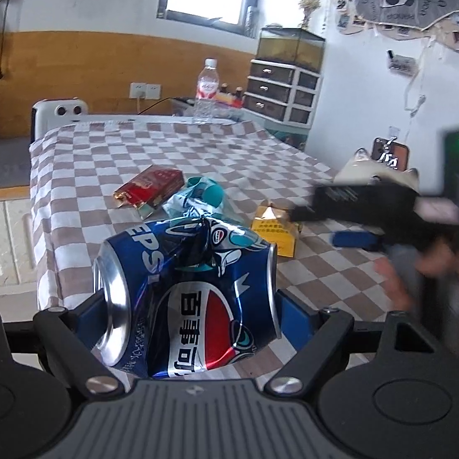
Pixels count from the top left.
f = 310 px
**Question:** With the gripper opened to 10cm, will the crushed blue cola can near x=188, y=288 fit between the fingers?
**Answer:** Yes.

